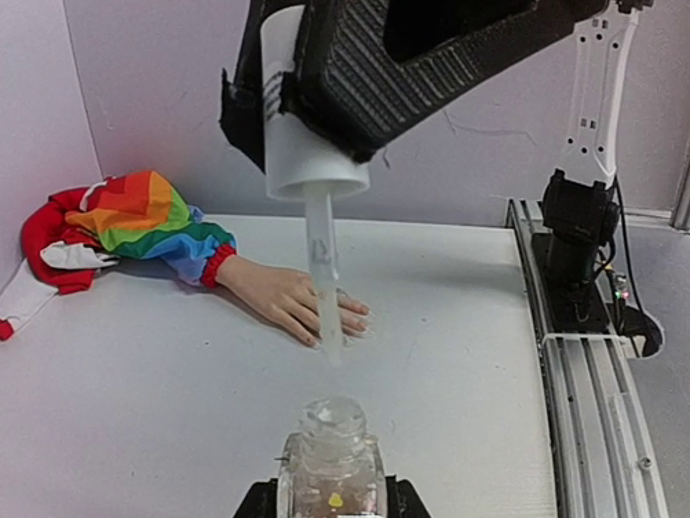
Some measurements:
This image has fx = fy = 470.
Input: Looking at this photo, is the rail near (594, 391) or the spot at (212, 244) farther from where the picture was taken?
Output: spot at (212, 244)
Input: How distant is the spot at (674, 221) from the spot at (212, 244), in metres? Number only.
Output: 0.733
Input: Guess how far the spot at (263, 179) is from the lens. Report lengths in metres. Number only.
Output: 0.773
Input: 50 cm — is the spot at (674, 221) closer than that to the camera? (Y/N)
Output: N
